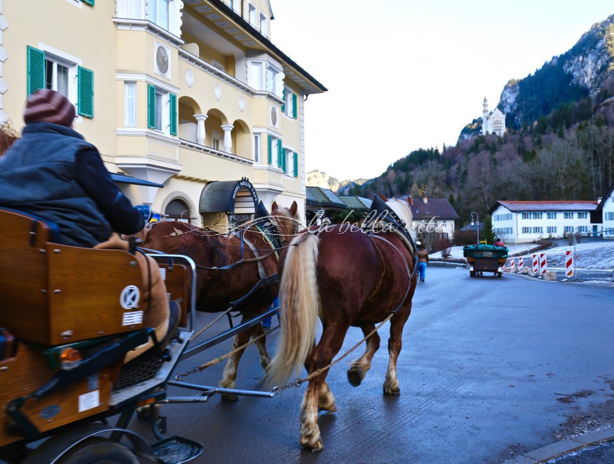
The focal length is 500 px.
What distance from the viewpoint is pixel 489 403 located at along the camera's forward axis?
4.97 metres

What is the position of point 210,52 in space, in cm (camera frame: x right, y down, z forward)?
(-395, -739, 2060)

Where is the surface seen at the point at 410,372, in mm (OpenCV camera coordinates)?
(1278, 1734, 6212)

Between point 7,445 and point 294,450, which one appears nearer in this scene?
point 7,445

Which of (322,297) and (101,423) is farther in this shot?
(322,297)

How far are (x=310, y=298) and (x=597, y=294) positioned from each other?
14620 mm

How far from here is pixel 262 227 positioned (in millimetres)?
6344

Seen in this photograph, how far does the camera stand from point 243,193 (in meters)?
18.5

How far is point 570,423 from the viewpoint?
441cm

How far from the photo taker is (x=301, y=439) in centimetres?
387

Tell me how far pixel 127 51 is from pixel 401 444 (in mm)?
13613

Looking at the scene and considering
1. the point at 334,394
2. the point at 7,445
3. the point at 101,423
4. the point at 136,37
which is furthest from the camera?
the point at 136,37

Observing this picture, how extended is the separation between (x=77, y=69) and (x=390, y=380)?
38.0ft

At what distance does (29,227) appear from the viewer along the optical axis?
2208 mm

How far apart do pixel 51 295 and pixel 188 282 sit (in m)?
1.70

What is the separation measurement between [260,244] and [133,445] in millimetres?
3573

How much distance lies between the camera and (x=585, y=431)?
420cm

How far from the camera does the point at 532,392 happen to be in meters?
5.34

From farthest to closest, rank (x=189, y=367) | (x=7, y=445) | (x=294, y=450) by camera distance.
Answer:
(x=189, y=367) → (x=294, y=450) → (x=7, y=445)

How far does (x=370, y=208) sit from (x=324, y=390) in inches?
84.9

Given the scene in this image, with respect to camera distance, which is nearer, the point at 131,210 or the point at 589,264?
the point at 131,210

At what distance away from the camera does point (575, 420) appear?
4.49 meters

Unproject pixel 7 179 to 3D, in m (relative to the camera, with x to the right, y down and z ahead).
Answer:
(-1.42, -0.25, 2.39)
